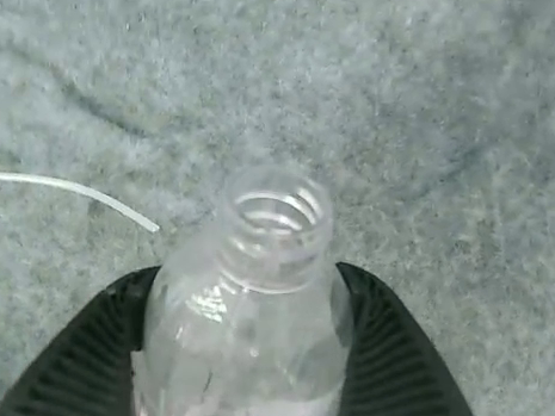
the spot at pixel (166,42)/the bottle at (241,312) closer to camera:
the bottle at (241,312)
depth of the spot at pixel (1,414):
8.2 cm
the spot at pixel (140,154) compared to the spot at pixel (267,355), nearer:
the spot at pixel (267,355)
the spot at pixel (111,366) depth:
9.9 cm
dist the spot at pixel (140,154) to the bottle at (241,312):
11.7 cm
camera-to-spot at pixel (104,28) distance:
20.2 cm
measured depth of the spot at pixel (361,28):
20.7 cm
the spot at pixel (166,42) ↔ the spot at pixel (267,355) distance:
13.5 cm
